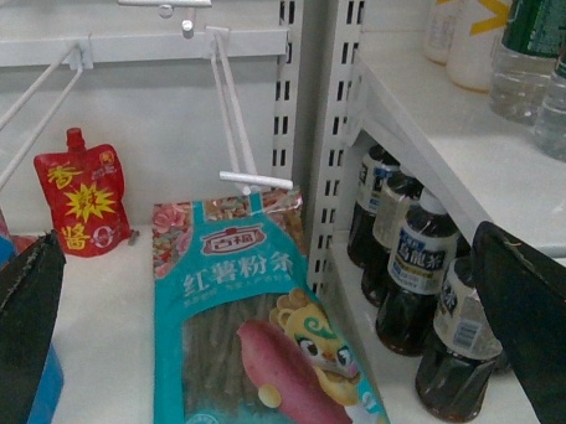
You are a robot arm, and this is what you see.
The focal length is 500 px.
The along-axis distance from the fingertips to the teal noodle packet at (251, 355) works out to 21.4 centimetres.
